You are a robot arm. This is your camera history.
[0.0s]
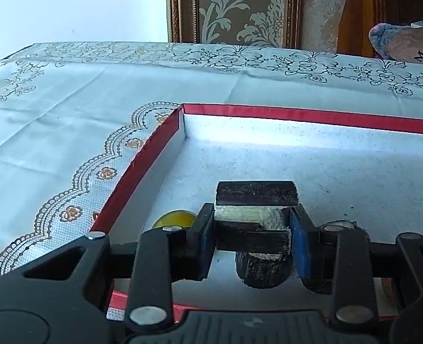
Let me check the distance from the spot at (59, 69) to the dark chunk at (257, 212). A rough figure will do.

Best guess: 19 inches.

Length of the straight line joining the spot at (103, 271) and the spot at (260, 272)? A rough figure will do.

That's roughly 4 inches.

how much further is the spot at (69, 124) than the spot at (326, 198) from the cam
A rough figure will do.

I'd say 4 inches.

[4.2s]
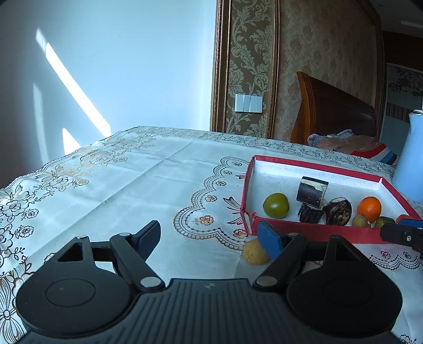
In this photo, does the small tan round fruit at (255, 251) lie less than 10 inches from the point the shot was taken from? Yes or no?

Yes

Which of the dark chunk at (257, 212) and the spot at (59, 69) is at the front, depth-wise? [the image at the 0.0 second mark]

The dark chunk at (257, 212), it seems.

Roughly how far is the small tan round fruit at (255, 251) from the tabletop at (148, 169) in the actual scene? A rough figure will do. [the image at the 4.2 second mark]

Approximately 10 inches.

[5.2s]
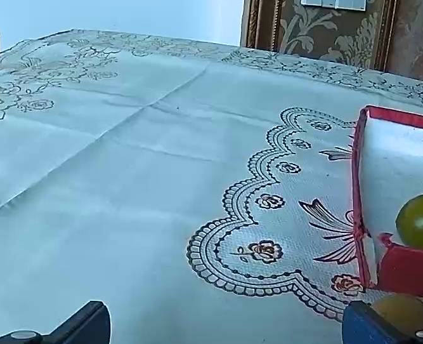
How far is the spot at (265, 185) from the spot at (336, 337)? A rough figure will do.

~5 inches

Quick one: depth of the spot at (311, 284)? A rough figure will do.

9 inches from the camera.

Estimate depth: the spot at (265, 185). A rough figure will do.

It's roughly 12 inches from the lens.

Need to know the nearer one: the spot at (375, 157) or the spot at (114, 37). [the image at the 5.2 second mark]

The spot at (375, 157), by the look of it.

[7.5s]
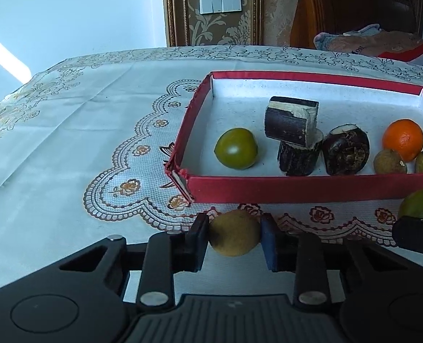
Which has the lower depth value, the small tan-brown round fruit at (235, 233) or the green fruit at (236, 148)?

It's the small tan-brown round fruit.

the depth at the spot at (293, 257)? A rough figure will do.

Its depth is about 4 inches.

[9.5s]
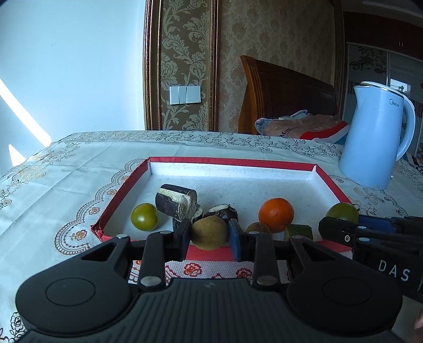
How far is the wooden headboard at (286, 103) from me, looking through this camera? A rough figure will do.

About 53 inches.

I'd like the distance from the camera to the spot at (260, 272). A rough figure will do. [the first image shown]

Depth: 7 inches.

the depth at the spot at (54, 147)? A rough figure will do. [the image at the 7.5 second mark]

The spot at (54, 147) sits about 11 inches away.

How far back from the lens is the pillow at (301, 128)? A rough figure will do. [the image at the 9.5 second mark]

43 inches, roughly.

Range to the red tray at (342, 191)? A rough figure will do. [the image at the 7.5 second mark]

I'd say 7 inches.

